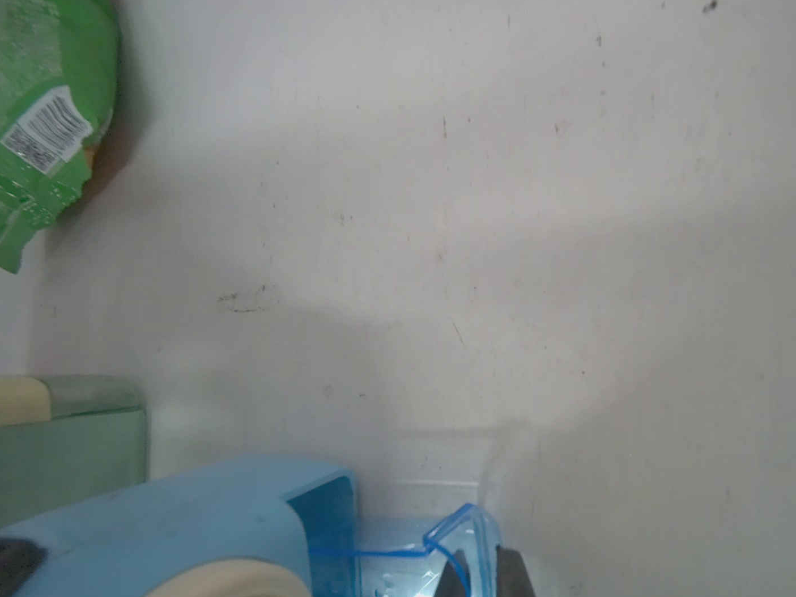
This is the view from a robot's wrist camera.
What left-right and up-down translation of the end effector aligns it with the green snack bag near 31,51, leaving depth alone in m? Round it.
Answer: Left: 0.18 metres, up: 0.12 metres
Tell me the distance from the viewpoint to the green snack bag near 31,51. Give it in m. Round it.
Answer: 0.16 metres
